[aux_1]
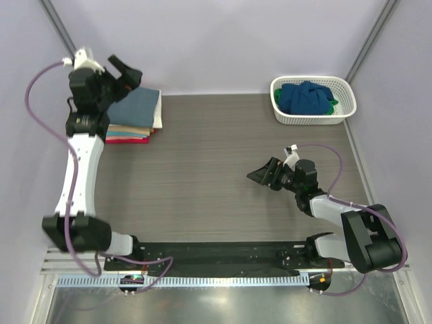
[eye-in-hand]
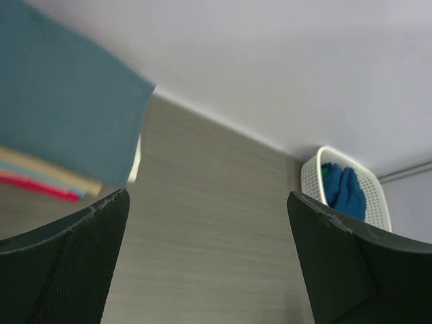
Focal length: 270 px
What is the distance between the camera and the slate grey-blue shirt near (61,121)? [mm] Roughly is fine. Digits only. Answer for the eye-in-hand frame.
347
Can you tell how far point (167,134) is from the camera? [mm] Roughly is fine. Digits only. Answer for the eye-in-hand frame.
583
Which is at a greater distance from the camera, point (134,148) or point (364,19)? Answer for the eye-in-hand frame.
point (364,19)
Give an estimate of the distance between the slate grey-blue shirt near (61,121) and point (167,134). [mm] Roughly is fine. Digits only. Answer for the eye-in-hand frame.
256
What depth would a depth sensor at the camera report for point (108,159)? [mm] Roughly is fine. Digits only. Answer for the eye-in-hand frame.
367
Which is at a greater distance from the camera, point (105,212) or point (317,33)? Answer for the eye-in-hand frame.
point (317,33)
